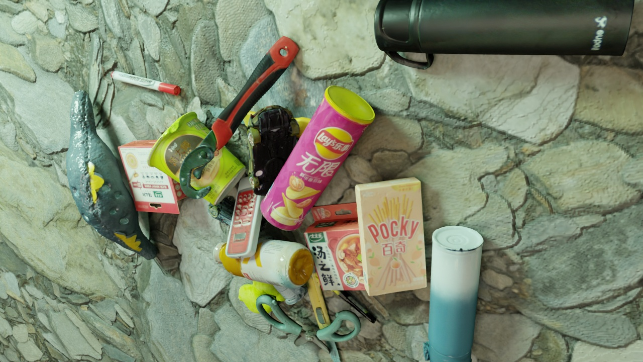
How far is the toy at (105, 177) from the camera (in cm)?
85.6
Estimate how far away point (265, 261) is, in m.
0.699
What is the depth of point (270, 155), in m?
0.647
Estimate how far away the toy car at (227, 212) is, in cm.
77.5
